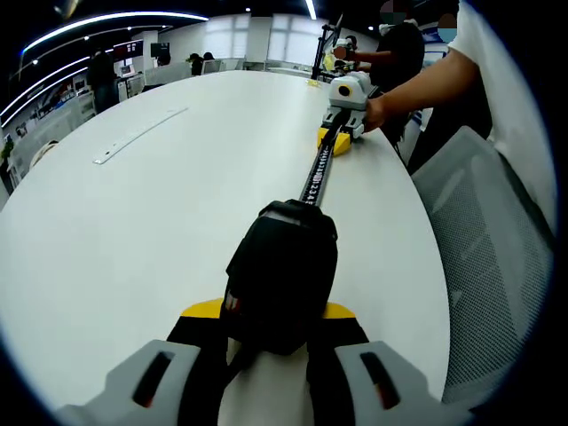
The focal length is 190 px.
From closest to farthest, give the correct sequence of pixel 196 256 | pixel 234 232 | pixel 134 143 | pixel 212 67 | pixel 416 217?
pixel 196 256, pixel 234 232, pixel 416 217, pixel 134 143, pixel 212 67

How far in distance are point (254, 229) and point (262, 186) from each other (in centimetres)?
15.5

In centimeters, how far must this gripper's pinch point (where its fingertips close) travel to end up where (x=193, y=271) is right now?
7.8

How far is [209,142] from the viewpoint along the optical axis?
28.3cm

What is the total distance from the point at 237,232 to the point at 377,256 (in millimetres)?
147

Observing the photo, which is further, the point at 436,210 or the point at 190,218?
the point at 436,210

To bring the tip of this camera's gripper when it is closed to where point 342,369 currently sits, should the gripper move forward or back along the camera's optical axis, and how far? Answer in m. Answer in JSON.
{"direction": "back", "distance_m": 0.068}

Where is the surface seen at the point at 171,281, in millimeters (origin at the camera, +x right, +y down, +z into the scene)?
(-86, 54, 130)

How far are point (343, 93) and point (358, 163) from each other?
0.143m

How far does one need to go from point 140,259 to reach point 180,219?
0.192ft

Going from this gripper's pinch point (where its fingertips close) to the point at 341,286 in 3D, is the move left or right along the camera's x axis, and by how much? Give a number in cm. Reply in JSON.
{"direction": "right", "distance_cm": 5.3}

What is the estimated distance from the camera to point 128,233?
14.9 centimetres

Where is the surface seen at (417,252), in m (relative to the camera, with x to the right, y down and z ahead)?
(0.180, 0.046, 0.186)

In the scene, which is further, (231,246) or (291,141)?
(291,141)

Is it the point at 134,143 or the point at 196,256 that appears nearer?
the point at 196,256

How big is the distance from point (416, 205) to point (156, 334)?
1.243 ft

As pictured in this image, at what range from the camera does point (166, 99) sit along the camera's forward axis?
1.623ft

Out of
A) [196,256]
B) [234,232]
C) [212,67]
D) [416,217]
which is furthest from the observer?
[212,67]

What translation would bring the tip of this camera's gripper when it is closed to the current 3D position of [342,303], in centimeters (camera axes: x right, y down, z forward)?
(5.2, 1.4, 2.3)

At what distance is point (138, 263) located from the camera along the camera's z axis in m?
0.133

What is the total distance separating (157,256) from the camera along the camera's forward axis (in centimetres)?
14.2

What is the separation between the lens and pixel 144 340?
91 mm

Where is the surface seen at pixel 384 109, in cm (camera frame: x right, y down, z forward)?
(25.0, -24.7, 32.8)

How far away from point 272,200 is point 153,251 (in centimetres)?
13.6

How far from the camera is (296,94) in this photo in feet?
2.192

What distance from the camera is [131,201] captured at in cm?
17.7

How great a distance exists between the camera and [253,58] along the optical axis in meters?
3.762
